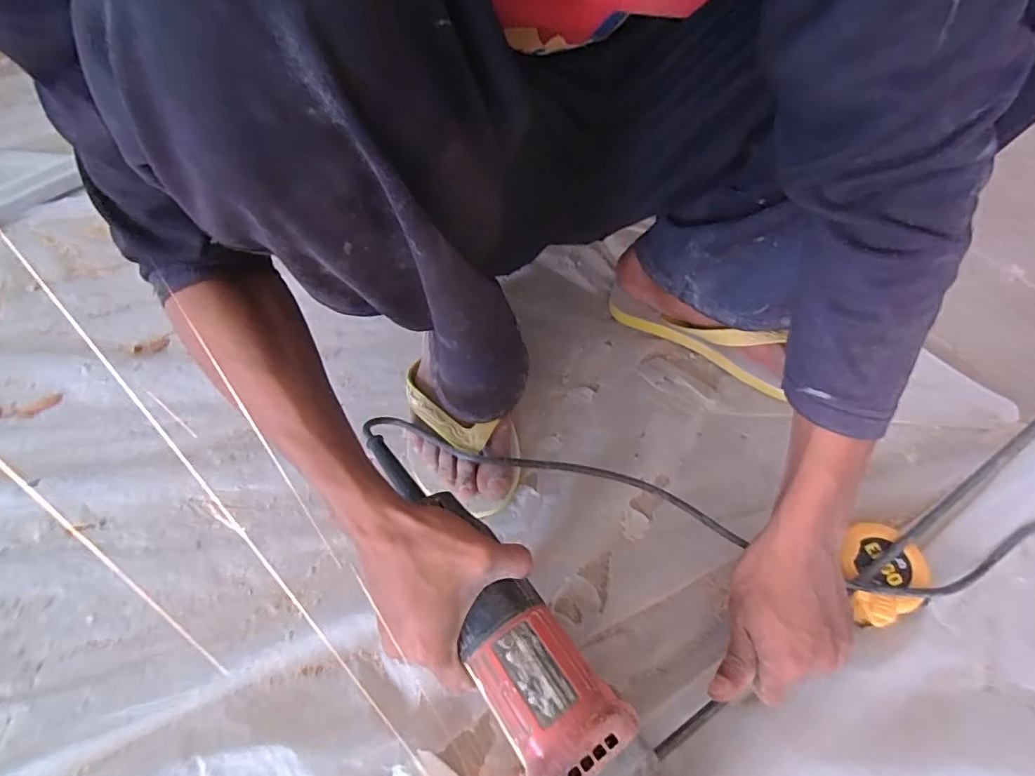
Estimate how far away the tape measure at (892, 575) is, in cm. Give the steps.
Edges: (883, 523), (883, 628)
True span ≈ 8.0 cm
Span in the image = 628 - 523 = 105 px
Focal length ≈ 530 px
Distance = focal length × true span / span in the image = 530 × 8.0 / 105 = 40.4 cm
